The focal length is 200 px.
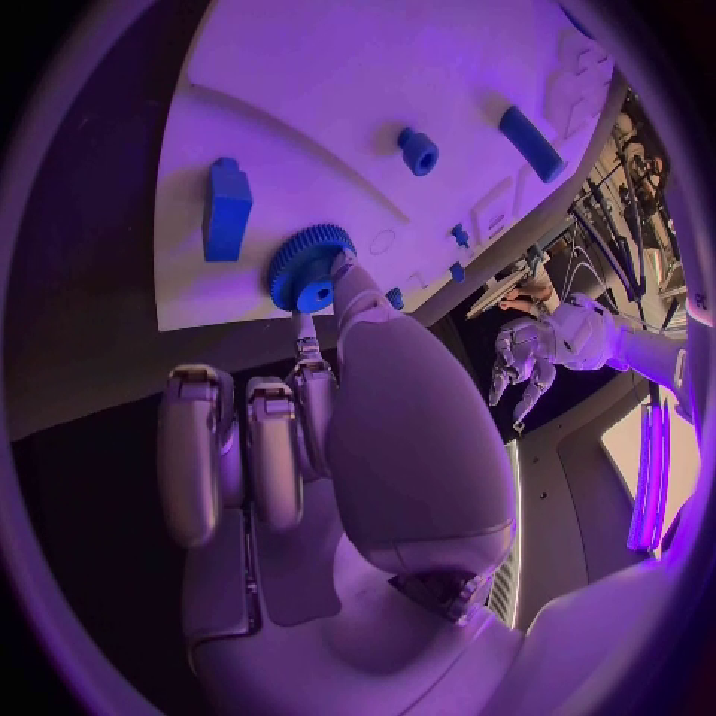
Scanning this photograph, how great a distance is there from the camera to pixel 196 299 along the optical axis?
101mm

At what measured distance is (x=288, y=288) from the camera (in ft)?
0.389

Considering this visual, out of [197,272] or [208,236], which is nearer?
[208,236]

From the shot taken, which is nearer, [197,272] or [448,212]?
[197,272]

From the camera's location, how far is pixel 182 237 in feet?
0.215

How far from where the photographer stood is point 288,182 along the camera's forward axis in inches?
2.91

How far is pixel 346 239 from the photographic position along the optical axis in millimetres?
116

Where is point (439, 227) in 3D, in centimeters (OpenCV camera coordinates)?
(8.2, -9.8, 16.4)

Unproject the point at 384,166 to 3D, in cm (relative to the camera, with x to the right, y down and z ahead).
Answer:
(1.6, -7.8, 8.4)

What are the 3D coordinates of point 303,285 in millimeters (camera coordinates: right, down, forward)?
(-28, -33, 112)

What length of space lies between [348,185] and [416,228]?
86 mm

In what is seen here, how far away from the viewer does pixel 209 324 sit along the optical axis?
0.129 meters

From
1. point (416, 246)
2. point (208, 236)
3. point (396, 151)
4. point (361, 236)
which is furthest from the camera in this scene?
point (416, 246)

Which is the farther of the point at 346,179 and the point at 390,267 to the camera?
the point at 390,267

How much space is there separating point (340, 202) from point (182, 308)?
0.109 metres

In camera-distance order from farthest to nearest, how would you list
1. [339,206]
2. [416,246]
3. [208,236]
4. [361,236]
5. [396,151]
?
[416,246], [361,236], [339,206], [396,151], [208,236]

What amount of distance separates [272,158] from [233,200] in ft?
0.097

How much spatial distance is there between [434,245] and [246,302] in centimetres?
18.7

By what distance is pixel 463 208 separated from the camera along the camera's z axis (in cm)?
15.1

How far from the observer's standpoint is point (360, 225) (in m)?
0.122

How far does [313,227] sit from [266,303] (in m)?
0.067

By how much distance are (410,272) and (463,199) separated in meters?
0.095

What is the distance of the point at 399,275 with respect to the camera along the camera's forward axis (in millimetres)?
217
